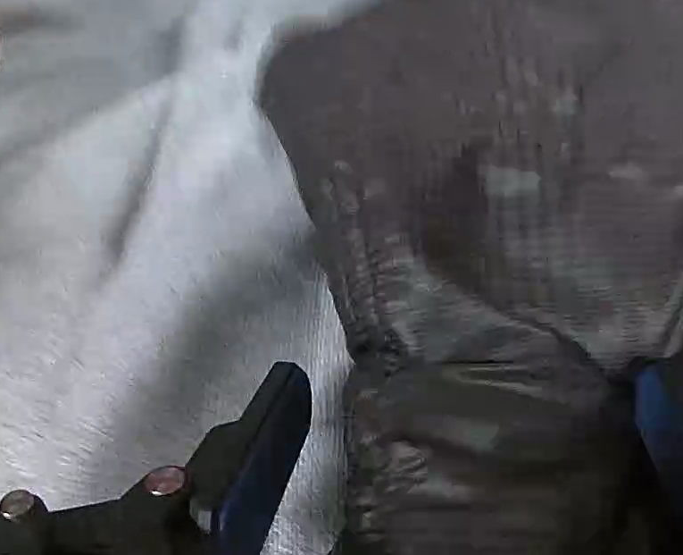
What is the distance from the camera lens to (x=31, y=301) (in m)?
0.152

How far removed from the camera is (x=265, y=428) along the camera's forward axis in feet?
0.311

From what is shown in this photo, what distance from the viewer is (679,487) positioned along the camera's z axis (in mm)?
73

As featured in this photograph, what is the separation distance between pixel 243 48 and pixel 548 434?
0.583 ft

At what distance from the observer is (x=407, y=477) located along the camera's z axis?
0.338 ft

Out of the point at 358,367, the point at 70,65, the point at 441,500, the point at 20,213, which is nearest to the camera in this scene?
the point at 441,500

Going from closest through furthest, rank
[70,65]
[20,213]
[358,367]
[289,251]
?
[358,367], [289,251], [20,213], [70,65]

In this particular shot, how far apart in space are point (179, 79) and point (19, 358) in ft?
0.393

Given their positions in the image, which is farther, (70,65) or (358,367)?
(70,65)

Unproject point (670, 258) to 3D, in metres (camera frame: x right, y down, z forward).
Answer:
(0.075, -0.003, 0.110)

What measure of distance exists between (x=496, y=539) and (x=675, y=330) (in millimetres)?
60

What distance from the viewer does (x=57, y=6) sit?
254 millimetres

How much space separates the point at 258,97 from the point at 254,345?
9.1 cm

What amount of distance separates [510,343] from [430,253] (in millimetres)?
27

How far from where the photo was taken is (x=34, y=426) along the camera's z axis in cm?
12.4

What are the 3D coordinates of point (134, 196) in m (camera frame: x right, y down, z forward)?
(-0.068, -0.024, 0.169)

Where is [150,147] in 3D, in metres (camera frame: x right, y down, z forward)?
(-0.069, -0.043, 0.181)

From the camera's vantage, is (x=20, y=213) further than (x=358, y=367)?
Yes

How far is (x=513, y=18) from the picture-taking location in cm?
16.6

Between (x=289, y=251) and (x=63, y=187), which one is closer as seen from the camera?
(x=289, y=251)

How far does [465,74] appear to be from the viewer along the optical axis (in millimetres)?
150

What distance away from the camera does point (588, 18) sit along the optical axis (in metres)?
0.165

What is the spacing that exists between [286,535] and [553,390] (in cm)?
6.4
